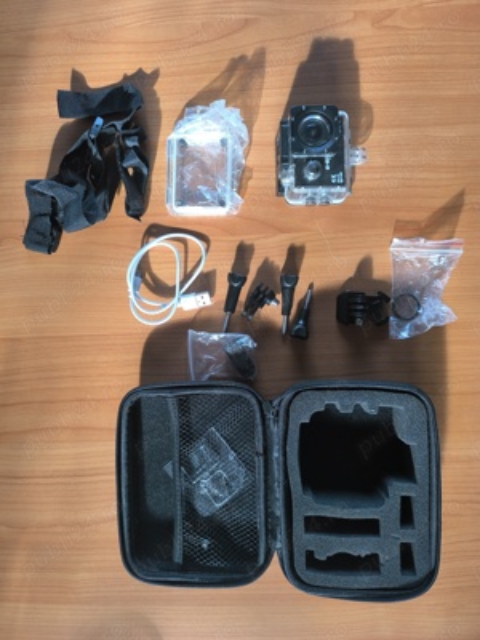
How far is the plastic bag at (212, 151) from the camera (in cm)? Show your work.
Edge pixels: (215, 100), (214, 216)
Actual size ~ 9.5 cm
Size in pixels = sqrt((215 - 214)**2 + (216 - 100)**2) = 116 px
Focal length ~ 430 px
Distance from the camera = focal length * actual size / size in pixels = 430 * 9.5 / 116 = 35.2 cm
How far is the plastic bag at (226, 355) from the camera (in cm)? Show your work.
Edge pixels: (187, 355), (255, 355)
Actual size ~ 5.5 cm
Size in pixels = 255 - 187 = 68 px
Distance from the camera = focal length * actual size / size in pixels = 430 * 5.5 / 68 = 34.8 cm
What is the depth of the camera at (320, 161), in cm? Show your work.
Edge pixels: (320, 105), (320, 205)
Actual size ~ 8.0 cm
Size in pixels = 205 - 105 = 100 px
Distance from the camera = focal length * actual size / size in pixels = 430 * 8.0 / 100 = 34.4 cm
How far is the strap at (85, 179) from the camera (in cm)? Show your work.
Edge pixels: (58, 91), (57, 249)
Actual size ~ 13.1 cm
Size in pixels = sqrt((58 - 57)**2 + (249 - 91)**2) = 158 px
Distance from the camera = focal length * actual size / size in pixels = 430 * 13.1 / 158 = 35.7 cm
